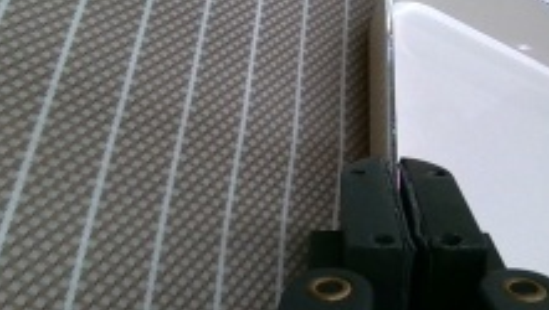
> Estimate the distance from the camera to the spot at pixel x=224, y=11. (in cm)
13.7 cm
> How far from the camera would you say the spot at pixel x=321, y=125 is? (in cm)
13.4 cm
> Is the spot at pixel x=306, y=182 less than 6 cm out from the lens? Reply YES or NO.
NO
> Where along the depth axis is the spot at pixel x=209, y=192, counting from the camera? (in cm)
11.6 cm
